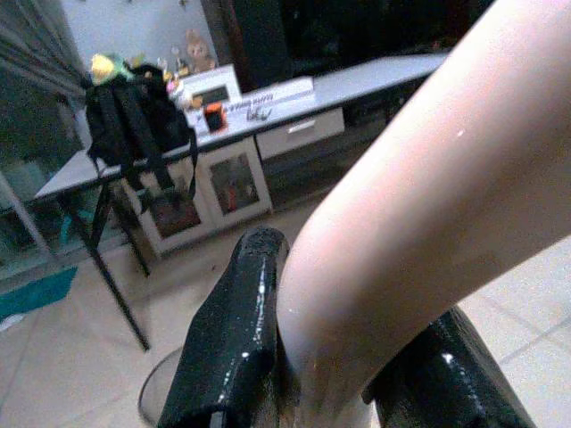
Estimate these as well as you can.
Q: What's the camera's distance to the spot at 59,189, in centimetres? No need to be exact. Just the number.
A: 101
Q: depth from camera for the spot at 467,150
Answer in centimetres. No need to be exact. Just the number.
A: 6
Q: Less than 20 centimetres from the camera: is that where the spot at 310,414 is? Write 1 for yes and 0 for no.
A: 1
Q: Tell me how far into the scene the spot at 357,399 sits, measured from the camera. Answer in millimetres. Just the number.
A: 70
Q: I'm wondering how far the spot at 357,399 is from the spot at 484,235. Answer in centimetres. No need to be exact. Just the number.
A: 4
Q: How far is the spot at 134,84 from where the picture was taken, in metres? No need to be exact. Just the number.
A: 0.97
